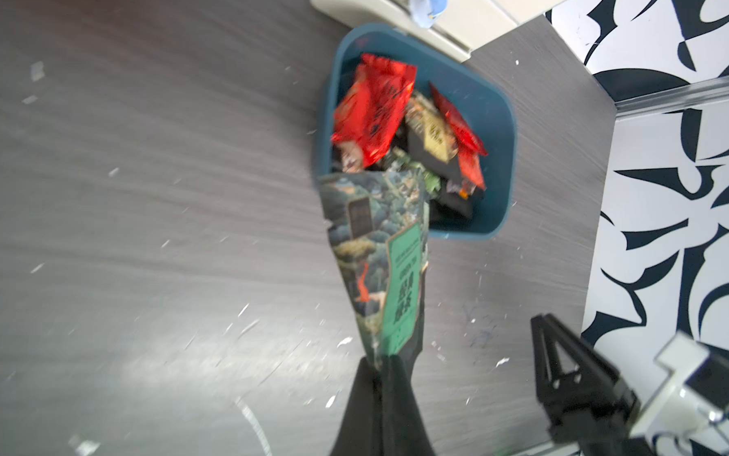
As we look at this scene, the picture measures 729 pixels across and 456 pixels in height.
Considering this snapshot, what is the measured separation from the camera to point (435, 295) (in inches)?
14.50

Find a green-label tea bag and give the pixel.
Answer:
(376, 245)

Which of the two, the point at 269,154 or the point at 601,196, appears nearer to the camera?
the point at 269,154

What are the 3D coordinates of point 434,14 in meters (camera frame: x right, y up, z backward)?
(0.058, 0.166, -0.221)

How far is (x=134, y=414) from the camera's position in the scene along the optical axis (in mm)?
220

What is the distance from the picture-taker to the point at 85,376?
205mm

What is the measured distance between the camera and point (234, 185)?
0.790 ft

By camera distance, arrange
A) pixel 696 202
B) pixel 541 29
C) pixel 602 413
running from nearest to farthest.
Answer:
pixel 602 413 < pixel 541 29 < pixel 696 202

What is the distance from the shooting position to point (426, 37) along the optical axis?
270 mm

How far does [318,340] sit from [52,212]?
224 mm

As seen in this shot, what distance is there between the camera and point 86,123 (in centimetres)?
19.4

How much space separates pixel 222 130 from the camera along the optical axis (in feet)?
0.764

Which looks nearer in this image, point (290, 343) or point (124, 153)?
point (124, 153)

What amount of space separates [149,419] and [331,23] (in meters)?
0.361

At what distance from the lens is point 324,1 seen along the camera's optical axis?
0.245 metres

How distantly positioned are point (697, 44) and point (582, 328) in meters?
0.584

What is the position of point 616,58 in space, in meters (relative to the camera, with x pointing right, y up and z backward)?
(0.512, 0.322, -0.528)

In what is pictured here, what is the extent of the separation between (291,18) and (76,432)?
34.7 centimetres
